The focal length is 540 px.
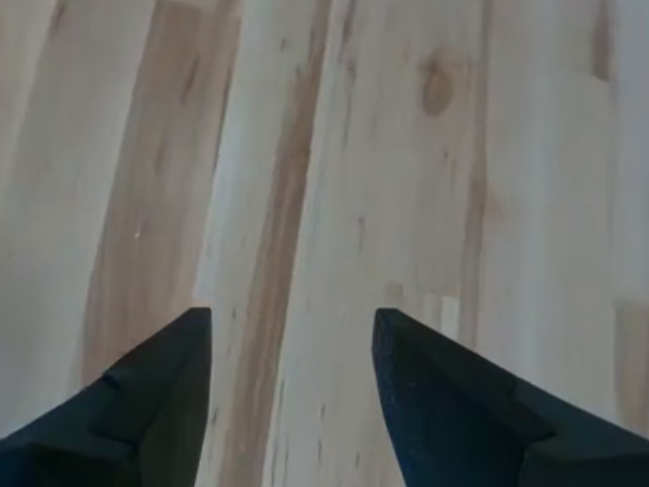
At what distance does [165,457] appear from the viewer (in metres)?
0.066

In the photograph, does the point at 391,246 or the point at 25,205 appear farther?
the point at 391,246

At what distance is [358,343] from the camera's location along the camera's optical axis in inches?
10.24

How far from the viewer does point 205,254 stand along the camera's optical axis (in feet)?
0.792

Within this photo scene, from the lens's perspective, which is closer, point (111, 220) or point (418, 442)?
point (418, 442)

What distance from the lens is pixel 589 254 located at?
1.038 feet

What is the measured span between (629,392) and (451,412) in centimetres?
27.9

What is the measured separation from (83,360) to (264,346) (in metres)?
0.078

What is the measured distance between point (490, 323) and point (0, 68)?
0.263m

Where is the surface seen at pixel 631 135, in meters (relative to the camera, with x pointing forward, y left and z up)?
(0.343, -0.178, 0.064)

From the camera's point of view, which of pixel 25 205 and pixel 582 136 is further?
pixel 582 136

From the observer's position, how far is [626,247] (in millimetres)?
326

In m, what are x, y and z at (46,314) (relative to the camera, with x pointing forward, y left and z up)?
(0.213, 0.116, -0.030)

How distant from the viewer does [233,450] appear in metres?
0.231

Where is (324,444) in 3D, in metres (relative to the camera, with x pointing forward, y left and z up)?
(0.246, 0.001, -0.090)

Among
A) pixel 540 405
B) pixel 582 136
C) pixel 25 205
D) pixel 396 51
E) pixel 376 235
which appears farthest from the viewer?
pixel 582 136

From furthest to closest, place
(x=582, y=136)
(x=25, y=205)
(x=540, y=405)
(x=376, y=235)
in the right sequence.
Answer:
(x=582, y=136), (x=376, y=235), (x=25, y=205), (x=540, y=405)

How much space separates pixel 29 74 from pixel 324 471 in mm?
221

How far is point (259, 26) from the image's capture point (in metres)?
0.271

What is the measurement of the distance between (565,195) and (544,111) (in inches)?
1.93

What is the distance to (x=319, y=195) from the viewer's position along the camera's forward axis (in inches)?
10.47

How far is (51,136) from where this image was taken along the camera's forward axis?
0.741ft

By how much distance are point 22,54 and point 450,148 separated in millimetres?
215
